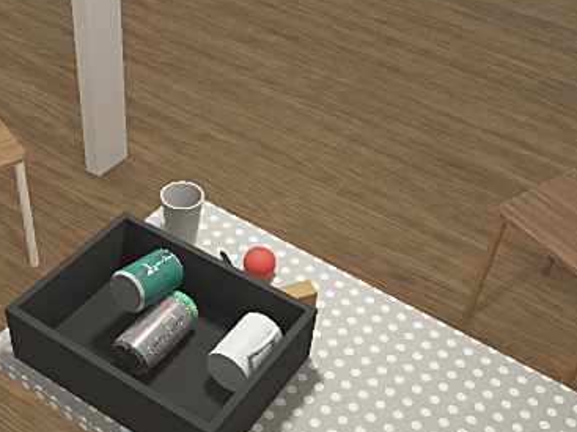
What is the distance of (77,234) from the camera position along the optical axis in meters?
2.867

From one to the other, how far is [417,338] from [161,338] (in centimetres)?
45.7

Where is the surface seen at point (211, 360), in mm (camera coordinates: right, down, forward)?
(-124, 233, 1322)

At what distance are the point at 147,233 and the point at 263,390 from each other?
1.213ft

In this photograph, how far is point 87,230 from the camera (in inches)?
113.80

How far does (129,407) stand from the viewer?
122.2 cm

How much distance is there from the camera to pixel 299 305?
4.402 feet

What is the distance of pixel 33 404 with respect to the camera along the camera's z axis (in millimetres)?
2310

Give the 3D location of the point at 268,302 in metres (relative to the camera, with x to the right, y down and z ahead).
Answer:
(-0.034, 0.144, 1.376)

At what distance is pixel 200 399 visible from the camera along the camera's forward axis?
4.332ft

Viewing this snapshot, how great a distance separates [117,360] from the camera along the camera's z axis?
1.337 m

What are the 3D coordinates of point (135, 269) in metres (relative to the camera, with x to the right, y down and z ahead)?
(-0.247, 0.086, 1.331)

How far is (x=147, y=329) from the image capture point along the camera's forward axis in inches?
52.17

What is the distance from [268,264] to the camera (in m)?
1.516
